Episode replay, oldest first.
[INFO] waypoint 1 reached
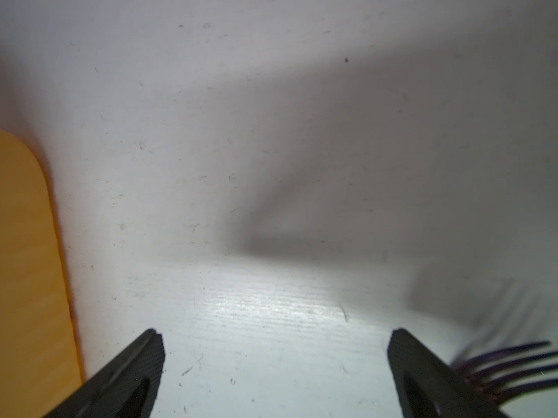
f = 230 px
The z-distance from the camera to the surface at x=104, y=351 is 16.4 cm.
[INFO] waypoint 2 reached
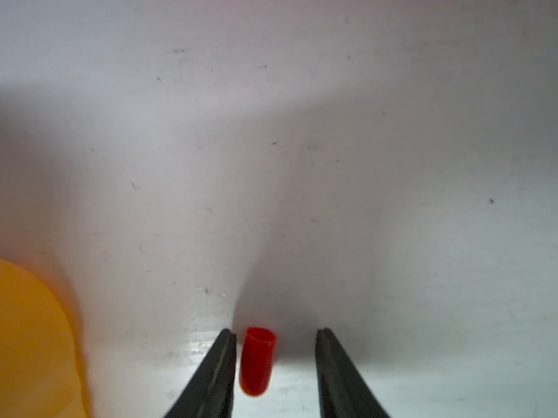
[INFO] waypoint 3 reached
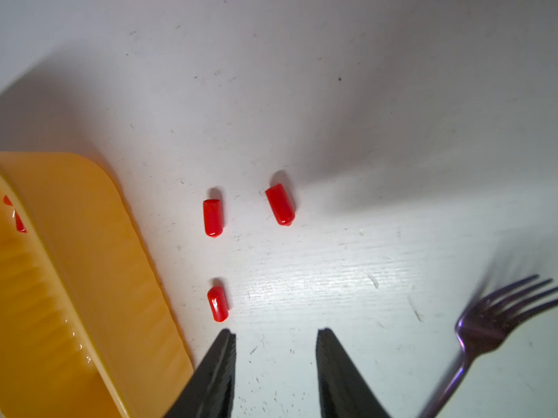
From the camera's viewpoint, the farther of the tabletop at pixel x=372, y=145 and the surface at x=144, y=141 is the surface at x=144, y=141.
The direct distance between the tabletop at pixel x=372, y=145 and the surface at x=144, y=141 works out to 14.9 cm.
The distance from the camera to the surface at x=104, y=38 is 15.0 cm.
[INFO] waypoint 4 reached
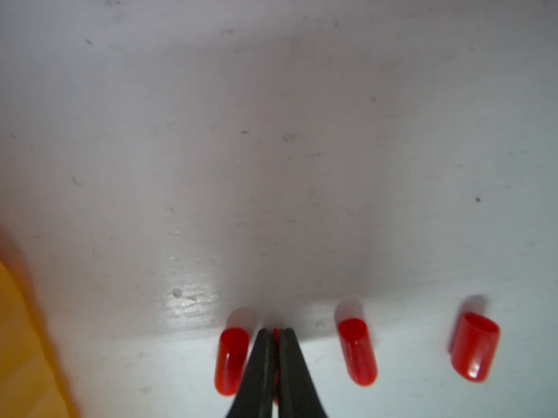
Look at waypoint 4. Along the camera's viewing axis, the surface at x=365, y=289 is 9.5 cm out.
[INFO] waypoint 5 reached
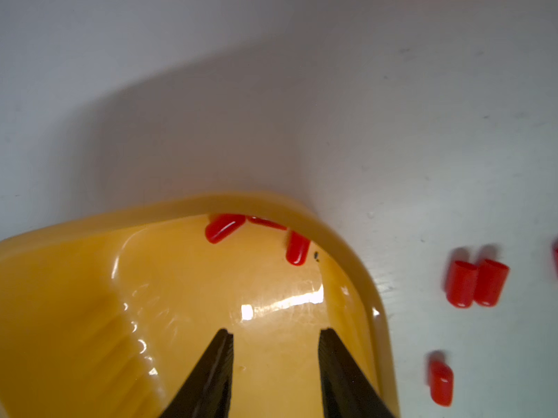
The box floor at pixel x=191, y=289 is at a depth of 15.0 cm.
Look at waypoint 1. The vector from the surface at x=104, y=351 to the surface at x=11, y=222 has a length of 9.9 cm.
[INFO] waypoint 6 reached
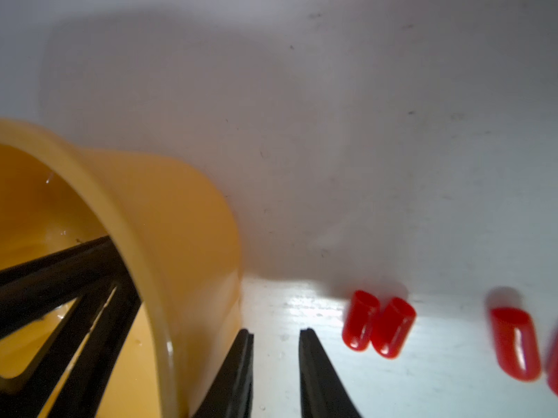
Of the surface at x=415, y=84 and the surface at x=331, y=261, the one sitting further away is the surface at x=331, y=261.
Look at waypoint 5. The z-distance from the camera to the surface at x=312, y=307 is 14.8 cm.
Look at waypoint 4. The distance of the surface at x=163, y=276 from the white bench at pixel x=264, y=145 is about 6.0 cm.
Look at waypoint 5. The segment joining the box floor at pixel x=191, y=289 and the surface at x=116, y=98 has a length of 11.4 cm.
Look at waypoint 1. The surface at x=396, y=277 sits 11.1 cm from the camera.
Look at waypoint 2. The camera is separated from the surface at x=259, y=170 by 9.2 cm.
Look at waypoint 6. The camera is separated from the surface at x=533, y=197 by 8.6 cm.
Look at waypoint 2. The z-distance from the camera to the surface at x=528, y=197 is 9.0 cm.
